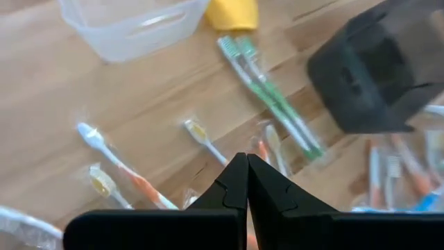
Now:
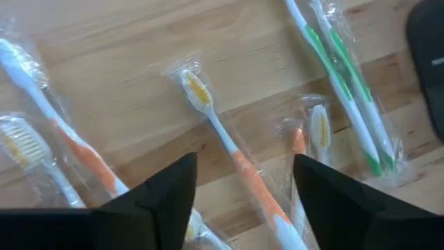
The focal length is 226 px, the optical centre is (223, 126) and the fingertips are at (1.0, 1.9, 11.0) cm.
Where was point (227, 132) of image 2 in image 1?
[219, 152]
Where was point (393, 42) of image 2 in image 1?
[302, 81]
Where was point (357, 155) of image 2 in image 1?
[298, 151]
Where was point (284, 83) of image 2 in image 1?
[246, 116]
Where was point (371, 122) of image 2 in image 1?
[300, 129]
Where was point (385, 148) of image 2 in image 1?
[313, 144]
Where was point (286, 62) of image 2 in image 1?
[244, 104]
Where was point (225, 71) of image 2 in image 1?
[211, 116]
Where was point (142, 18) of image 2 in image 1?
[156, 95]
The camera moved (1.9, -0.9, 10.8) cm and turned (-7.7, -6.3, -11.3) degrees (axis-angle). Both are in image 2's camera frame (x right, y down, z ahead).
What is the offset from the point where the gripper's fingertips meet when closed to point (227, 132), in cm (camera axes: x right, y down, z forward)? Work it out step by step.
In image 1: (219, 152)
Lens distortion: small, but the shift is too small to rely on once the turn is undone
Depth ≈ 16.2 cm
Right of the camera = (x − centre x) × depth ÷ focal length = (227 − 223) × 16.2 ÷ 226 = 0.3 cm
Down from the camera = (y − centre y) × depth ÷ focal length = (132 − 126) × 16.2 ÷ 226 = 0.4 cm
Offset = (right, down, depth) − fingertips = (0.3, 0.4, 16.2) − (1.0, 1.9, 11.0) = (-0.7, -1.5, 5.2) cm
Would closing now pinch that exact spot? no
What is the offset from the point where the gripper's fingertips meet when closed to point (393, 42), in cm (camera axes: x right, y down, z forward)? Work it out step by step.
In image 1: (302, 81)
Lens distortion: small
With the camera's turn undone = (302, 81) rotated by (7.7, 6.3, 11.3) degrees = (345, 66)
Shift in x = 345 − 393 = -48 px
Pixels from centre = 345 − 223 = 122 px
Depth = (focal length × move right − pixels from centre × move ahead) ÷ shift = (226 × 1.9 − 122 × 10.8) ÷ (-48) = (429.4 − 1317.6) ÷ (-48) = -888.2 ÷ (-48) = 18.5 cm
Right of the camera ≈ 14.1 cm
Down from the camera ≈ -7.0 cm
Offset = (right, down, depth) − fingertips = (14.1, -7.0, 18.5) − (1.0, 1.9, 11.0) = (13.1, -8.9, 7.5) cm
Would closing now pinch that exact spot? no
